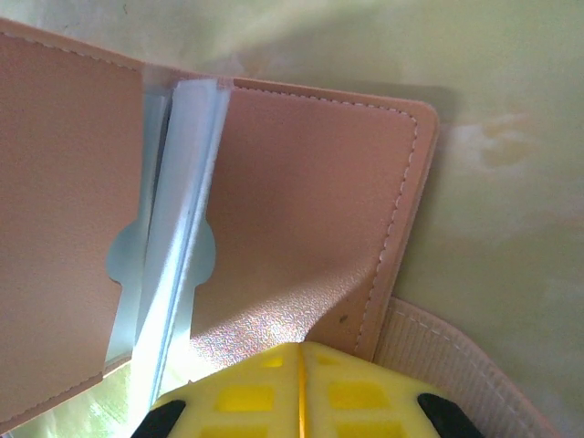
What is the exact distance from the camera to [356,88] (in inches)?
3.19

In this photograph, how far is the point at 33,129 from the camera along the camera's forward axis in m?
0.068

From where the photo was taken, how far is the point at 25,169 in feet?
0.226

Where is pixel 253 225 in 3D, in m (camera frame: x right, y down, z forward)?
(-0.011, 0.002, 0.092)

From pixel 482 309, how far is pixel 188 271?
76 mm

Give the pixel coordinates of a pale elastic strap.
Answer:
(457, 364)

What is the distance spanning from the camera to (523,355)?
2.60 inches

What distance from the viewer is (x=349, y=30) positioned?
8.1cm

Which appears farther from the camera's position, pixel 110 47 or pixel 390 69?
pixel 110 47

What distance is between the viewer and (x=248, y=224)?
0.303ft

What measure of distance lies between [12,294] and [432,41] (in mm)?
102

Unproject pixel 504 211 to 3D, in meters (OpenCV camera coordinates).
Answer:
(0.039, -0.002, 0.066)

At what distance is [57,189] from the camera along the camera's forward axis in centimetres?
7.6

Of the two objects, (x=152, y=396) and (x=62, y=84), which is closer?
(x=62, y=84)

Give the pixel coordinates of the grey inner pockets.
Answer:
(168, 237)

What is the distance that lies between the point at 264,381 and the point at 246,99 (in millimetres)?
65

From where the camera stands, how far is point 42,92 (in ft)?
0.221

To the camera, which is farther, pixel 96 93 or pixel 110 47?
pixel 110 47

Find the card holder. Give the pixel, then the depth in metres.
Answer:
[310, 202], 0.083 metres

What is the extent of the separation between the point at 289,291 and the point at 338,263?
16 mm
